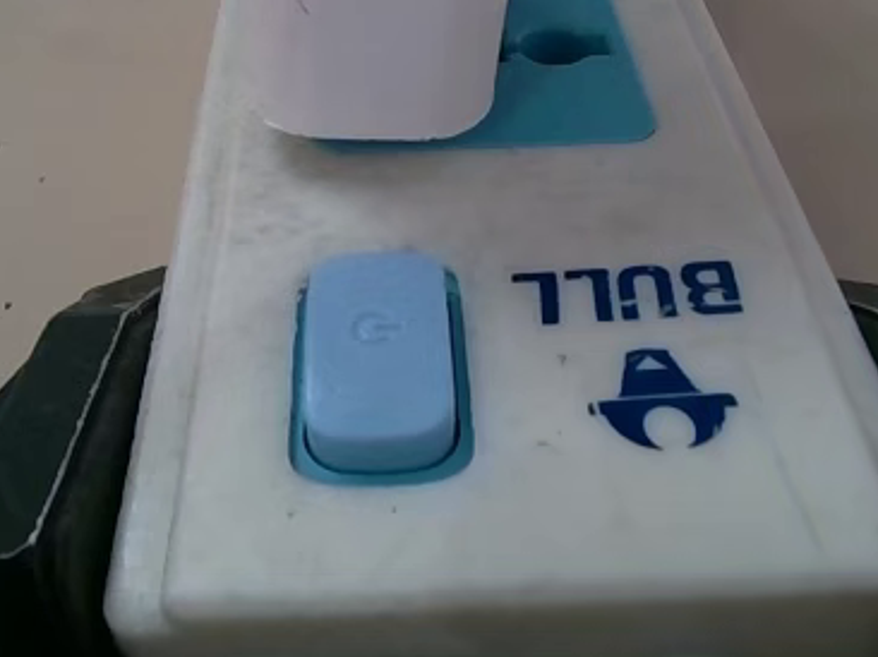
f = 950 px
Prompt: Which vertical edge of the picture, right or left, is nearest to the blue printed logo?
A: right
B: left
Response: A: right

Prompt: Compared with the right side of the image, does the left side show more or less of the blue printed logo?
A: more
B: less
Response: B: less

